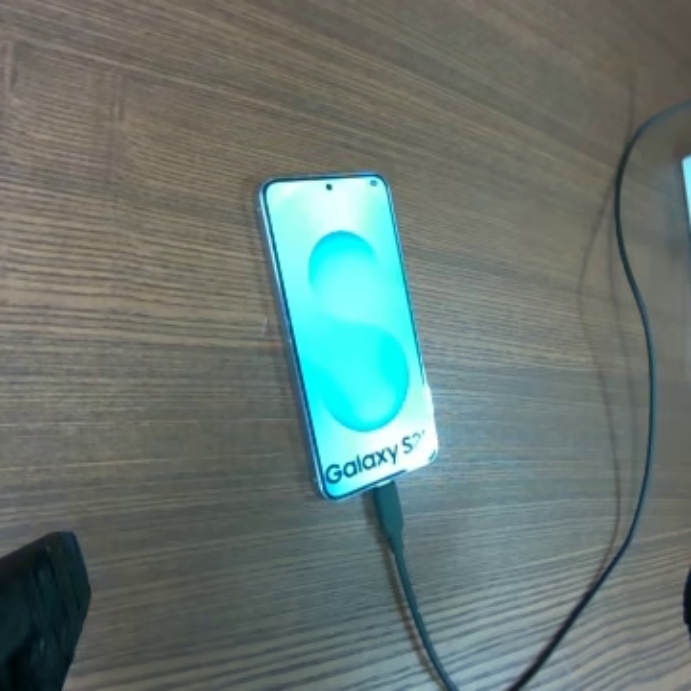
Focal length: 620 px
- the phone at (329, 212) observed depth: 28.4 centimeters
